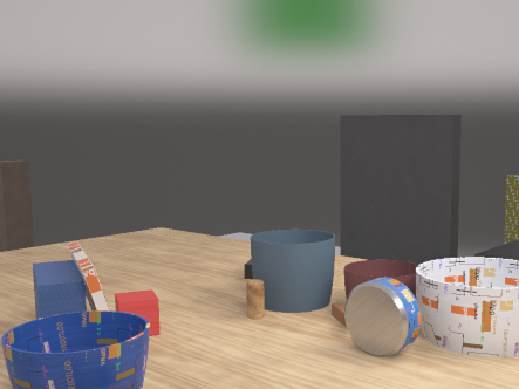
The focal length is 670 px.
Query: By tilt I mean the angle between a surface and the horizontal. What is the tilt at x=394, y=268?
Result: 88 degrees
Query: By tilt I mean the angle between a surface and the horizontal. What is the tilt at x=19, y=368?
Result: 83 degrees
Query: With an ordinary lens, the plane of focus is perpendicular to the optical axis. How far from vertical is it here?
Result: 6 degrees
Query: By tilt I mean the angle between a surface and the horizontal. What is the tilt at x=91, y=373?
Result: 83 degrees
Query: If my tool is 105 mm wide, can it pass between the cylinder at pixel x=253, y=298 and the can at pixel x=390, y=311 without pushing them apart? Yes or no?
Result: Yes
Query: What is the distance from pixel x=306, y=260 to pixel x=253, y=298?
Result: 86 mm
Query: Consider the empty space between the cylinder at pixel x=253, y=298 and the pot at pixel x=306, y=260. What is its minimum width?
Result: 15 mm
